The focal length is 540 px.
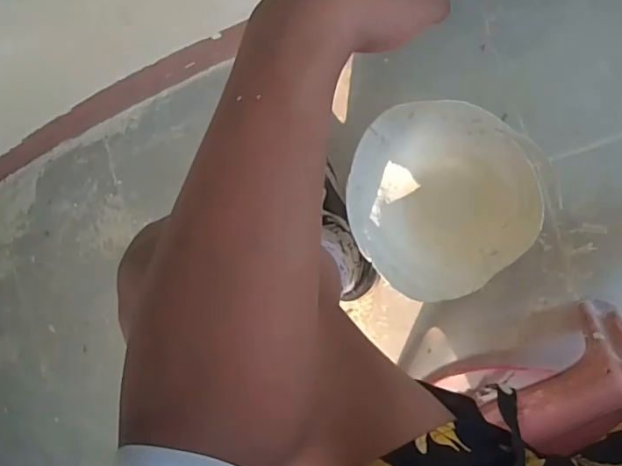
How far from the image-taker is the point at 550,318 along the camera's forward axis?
686 millimetres

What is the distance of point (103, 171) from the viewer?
829 mm

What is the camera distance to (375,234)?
604 mm

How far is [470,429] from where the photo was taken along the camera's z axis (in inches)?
17.34

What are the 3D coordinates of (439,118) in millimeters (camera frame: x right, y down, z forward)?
(136, -123, 559)

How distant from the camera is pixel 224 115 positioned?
0.225m

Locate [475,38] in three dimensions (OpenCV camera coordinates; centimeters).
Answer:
(21.2, -26.3, 66.7)

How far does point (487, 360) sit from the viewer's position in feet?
2.369

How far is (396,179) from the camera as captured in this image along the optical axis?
2.036 ft

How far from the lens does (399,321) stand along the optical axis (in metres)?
0.736

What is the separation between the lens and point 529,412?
0.508 m
